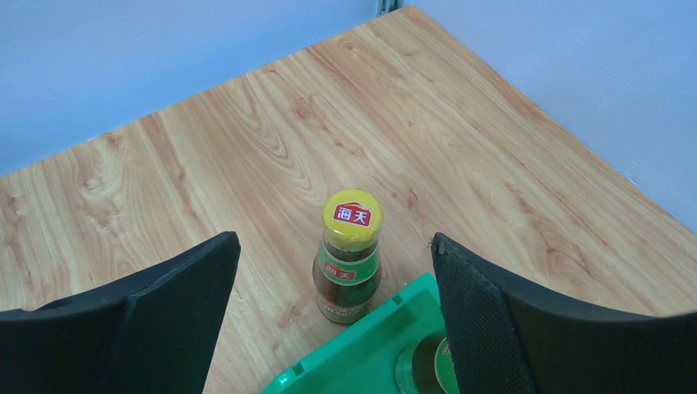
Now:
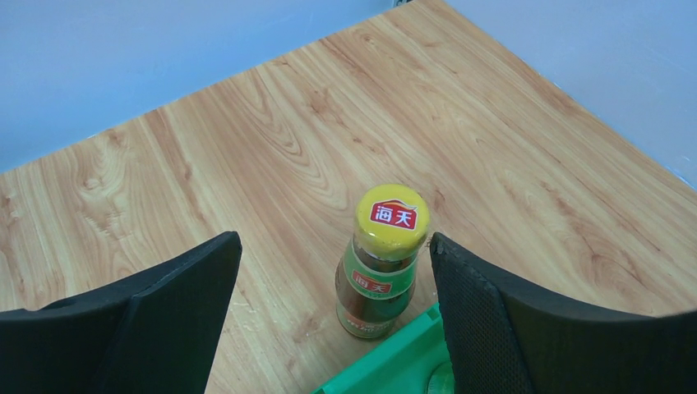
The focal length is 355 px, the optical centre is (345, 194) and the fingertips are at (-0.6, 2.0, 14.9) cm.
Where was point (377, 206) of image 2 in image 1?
[339, 207]
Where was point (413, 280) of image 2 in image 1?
[376, 269]
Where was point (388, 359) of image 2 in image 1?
[359, 337]
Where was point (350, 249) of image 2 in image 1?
[321, 243]
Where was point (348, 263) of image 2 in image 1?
[321, 255]
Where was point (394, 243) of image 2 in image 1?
[353, 237]
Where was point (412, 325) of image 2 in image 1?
[379, 309]
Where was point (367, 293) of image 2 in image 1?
[336, 280]
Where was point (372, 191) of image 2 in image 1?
[337, 194]
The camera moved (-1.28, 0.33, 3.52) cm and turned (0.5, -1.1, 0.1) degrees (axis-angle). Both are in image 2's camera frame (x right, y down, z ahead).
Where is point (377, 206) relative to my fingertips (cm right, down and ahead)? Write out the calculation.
Same point in image 1: (339, 207)
Lens distortion: small
Corrected for the turn = (339, 207) rotated by (-0.5, 1.1, -0.1) degrees = (346, 210)
Disparity in x = 346 - 377 = -31 px
Pixels from centre = 346 - 345 = 1 px
Depth = (focal length * move right - pixels from centre * move ahead) / disparity = (355 * (-1.28) - 1 * 3.52) / (-31) = (-454.4 - 3.52) / (-31) = -457.92 / (-31) = 14.8 cm
Right of the camera = (x - centre x) * depth / focal length = (377 - 345) * 14.8 / 355 = 1.3 cm
Down from the camera = (y - centre y) * depth / focal length = (206 - 194) * 14.8 / 355 = 0.5 cm
From the fingertips = (right, down, depth) - fingertips = (1.3, 0.5, 14.8) - (-0.6, 2.0, 14.9) = (1.9, -1.5, -0.1) cm
Between the fingers? maybe
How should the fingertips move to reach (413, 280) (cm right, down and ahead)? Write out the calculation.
Same point in image 1: (376, 269)
Lens distortion: small
Corrected for the turn = (376, 269) rotated by (-0.5, 1.1, -0.1) degrees = (383, 272)
Disparity in x = 383 - 413 = -30 px
Pixels from centre = 383 - 345 = 38 px
Depth = (focal length * move right - pixels from centre * move ahead) / disparity = (355 * (-1.28) - 38 * 3.52) / (-30) = (-454.4 - 133.76) / (-30) = -588.16 / (-30) = 19.6 cm
Right of the camera = (x - centre x) * depth / focal length = (413 - 345) * 19.6 / 355 = 3.8 cm
Down from the camera = (y - centre y) * depth / focal length = (280 - 194) * 19.6 / 355 = 4.7 cm
From the fingertips = (right, down, depth) - fingertips = (3.8, 4.7, 19.6) - (-0.6, 2.0, 14.9) = (4.4, 2.7, 4.7) cm
Between the fingers? no
